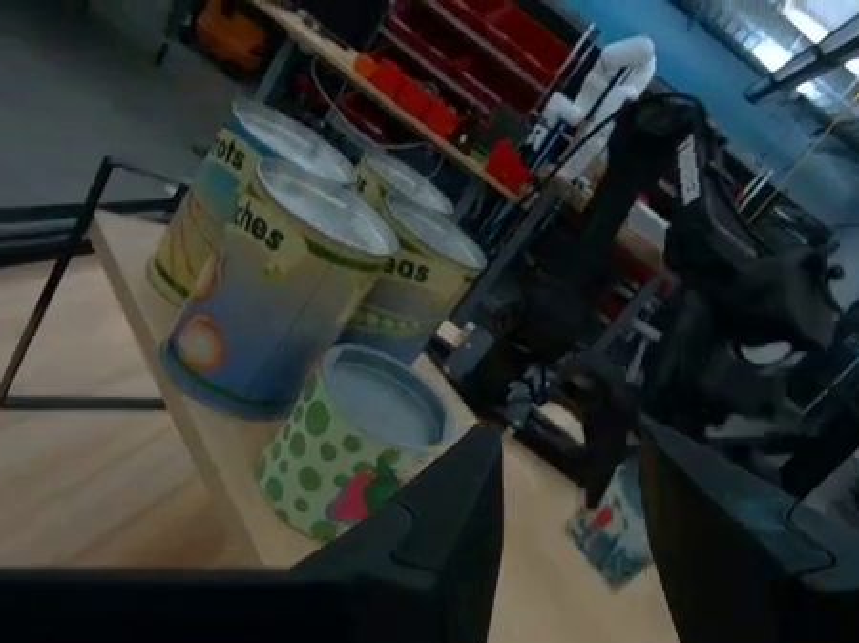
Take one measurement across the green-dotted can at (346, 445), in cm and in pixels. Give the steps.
True size ≈ 8.3 cm
Endpoints: (284, 520), (410, 369)
Apparent size = √((410 − 284)² + (520 − 369)²) = 197 px
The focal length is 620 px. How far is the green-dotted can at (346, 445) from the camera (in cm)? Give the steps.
Distance = focal length × true size ÷ apparent size = 620 × 8.3 ÷ 197 = 26.1 cm
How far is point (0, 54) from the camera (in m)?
2.553
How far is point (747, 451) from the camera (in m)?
0.740
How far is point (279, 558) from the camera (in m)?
0.234
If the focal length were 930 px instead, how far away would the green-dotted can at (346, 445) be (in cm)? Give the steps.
Distance = focal length × true size ÷ apparent size = 930 × 8.3 ÷ 197 = 39.2 cm
